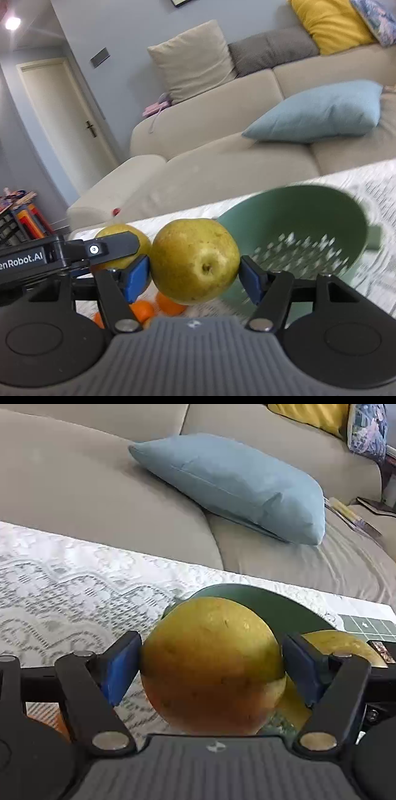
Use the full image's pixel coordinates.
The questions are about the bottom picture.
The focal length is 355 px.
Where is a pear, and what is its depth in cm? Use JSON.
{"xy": [211, 665], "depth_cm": 12.3}
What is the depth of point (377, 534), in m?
1.170
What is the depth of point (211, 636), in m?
0.128
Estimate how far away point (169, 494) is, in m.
0.740
